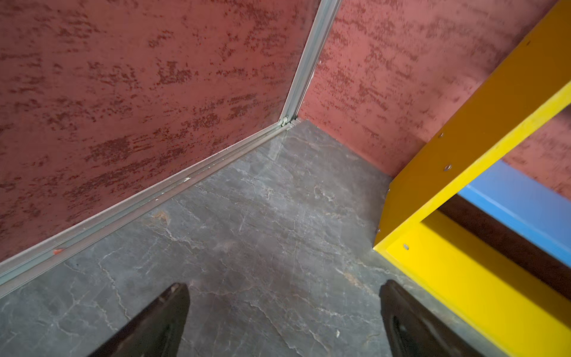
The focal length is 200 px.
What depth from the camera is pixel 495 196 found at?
0.213m

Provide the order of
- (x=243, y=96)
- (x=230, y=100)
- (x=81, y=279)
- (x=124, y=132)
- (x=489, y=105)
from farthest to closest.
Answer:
(x=243, y=96), (x=230, y=100), (x=489, y=105), (x=124, y=132), (x=81, y=279)

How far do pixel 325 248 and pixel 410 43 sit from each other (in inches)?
15.66

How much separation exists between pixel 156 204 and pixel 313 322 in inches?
8.36

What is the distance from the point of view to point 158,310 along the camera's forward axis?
0.075m

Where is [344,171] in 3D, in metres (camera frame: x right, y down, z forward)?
(0.129, -0.012, 0.423)

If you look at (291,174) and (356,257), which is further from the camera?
(291,174)

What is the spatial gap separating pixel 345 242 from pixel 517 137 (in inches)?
8.07

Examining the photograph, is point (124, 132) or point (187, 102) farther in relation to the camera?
point (187, 102)

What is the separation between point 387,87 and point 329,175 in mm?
226

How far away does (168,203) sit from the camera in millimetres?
239

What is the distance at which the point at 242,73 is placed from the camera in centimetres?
32.7

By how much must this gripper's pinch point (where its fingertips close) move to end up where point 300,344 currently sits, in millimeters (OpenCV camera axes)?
(16, 100, 96)

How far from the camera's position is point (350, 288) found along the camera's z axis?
0.816 ft

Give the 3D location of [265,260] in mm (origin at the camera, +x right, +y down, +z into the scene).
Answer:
(-21, 91, 235)

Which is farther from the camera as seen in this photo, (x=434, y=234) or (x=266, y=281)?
(x=434, y=234)

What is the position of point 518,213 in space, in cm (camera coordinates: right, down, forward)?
(23.6, 3.4, 20.1)

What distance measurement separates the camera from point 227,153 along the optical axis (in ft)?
1.329

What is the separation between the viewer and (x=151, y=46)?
0.643 ft

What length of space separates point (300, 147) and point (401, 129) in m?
0.234

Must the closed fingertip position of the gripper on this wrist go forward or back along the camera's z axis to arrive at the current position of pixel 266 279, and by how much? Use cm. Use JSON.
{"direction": "forward", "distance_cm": 12.5}

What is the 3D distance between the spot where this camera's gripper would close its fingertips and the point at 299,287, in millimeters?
150

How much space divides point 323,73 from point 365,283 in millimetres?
432

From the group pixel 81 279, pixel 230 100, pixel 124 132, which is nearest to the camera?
pixel 81 279

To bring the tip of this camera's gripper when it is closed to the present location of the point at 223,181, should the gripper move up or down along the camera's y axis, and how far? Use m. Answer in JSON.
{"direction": "up", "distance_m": 0.045}

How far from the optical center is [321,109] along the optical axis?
53.1 centimetres

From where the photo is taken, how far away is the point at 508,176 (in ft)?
0.945
